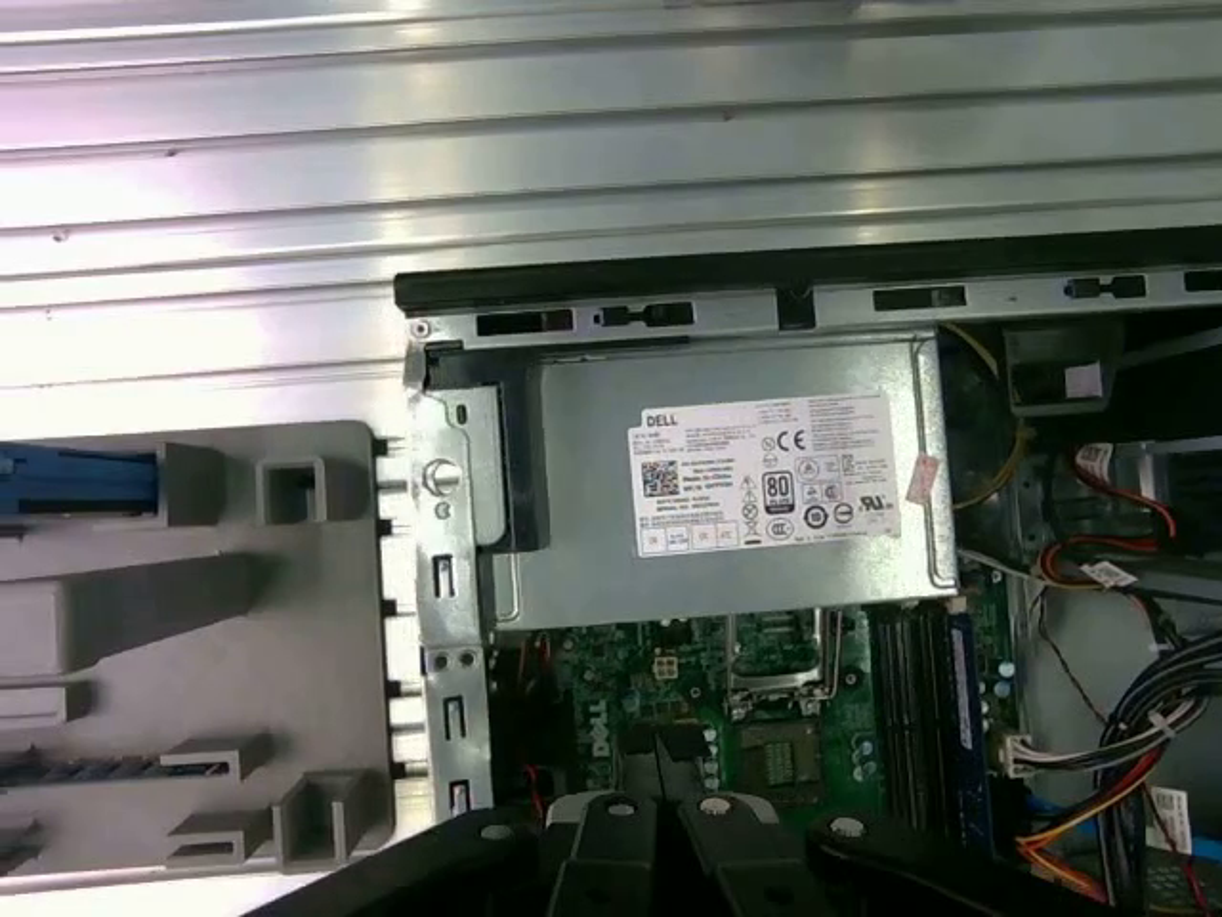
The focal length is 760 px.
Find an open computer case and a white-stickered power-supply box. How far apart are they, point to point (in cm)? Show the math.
Open computer case: pixel (764, 300), depth ≈ 21.3 cm
White-stickered power-supply box: pixel (728, 478), depth ≈ 22.0 cm
Gap in the image plane ≈ 5.1 cm
Depth gap = 22.0 − 21.3 = 0.7 cm
Total distance = √(gap in the image plane² + depth gap²) = √(5.1² + 0.7²) = 5.1 cm
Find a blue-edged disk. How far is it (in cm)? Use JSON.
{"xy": [75, 478], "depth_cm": 27.9}
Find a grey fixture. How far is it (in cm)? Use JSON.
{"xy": [209, 652], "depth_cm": 36.2}
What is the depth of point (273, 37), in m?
0.383
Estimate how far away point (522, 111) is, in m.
0.384
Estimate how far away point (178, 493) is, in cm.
33.7
